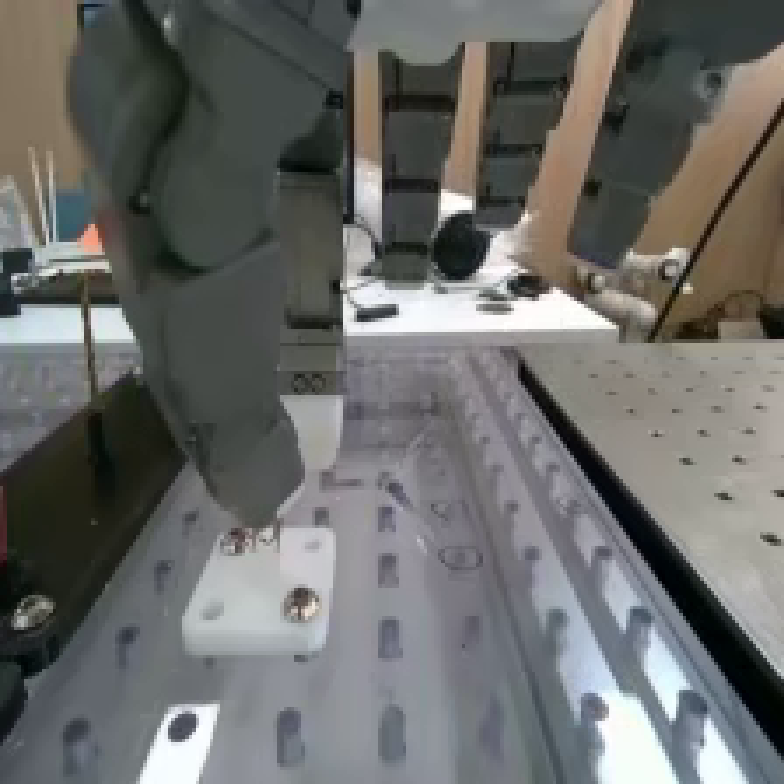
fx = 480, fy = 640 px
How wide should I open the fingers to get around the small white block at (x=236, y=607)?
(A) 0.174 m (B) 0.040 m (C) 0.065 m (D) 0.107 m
B
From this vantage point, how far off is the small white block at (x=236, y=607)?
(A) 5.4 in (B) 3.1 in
A
